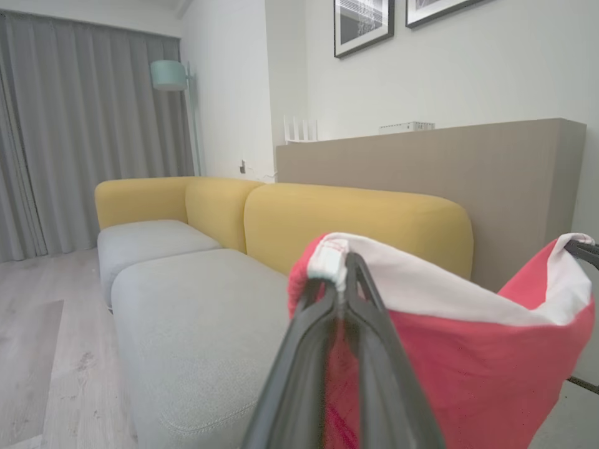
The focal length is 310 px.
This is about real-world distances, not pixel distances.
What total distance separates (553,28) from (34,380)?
2.229 m

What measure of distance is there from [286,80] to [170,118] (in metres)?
2.078

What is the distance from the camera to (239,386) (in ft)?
1.985

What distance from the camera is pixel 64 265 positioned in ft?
8.916

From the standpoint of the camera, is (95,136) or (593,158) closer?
(593,158)

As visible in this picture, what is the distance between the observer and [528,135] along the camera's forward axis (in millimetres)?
744

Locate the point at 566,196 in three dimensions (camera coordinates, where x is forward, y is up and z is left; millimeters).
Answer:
(789, 86, -777)

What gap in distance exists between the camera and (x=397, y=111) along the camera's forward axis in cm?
145.9

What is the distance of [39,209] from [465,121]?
3.584 m

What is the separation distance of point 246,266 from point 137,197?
1.709 meters

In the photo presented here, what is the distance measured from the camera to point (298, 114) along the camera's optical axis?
2.035 meters

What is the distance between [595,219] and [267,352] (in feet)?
3.446

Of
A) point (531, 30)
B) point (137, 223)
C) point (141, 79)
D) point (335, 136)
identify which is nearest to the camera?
point (531, 30)

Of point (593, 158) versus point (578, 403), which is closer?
point (578, 403)

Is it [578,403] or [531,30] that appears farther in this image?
[531,30]

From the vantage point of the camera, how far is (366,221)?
2.952ft

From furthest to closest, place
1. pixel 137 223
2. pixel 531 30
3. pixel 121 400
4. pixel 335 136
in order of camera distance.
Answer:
pixel 137 223
pixel 335 136
pixel 121 400
pixel 531 30

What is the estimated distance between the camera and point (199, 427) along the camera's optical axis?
0.537 meters

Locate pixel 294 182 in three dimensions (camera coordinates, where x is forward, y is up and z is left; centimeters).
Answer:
(184.1, 24.9, 2.5)

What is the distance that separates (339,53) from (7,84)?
2.929 metres

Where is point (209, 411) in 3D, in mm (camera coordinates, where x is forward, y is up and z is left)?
(560, -344, 164)

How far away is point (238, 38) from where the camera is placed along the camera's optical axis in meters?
2.203

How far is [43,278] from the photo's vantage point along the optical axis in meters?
2.397
